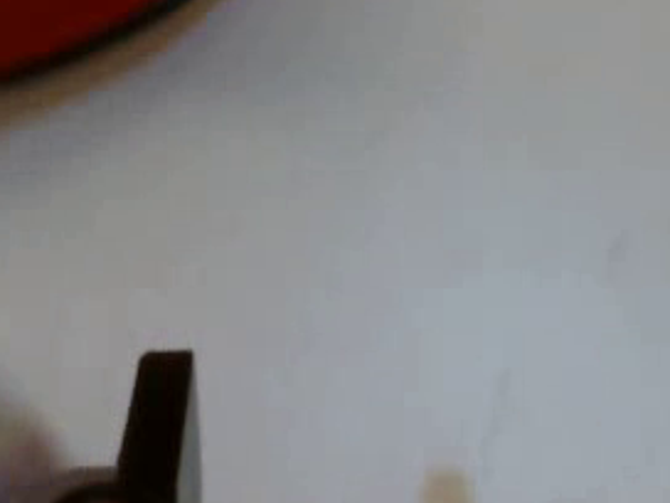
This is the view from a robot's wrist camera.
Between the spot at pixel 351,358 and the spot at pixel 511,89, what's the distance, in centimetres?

7 cm

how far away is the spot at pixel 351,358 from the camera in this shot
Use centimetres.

Roughly 34 cm from the viewpoint.

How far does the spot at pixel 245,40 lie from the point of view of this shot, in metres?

Roughly 0.35 m.

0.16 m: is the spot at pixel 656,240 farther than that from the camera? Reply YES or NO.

YES

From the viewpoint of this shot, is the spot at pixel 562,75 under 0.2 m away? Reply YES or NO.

NO

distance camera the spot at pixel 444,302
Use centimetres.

The depth is 34 cm.

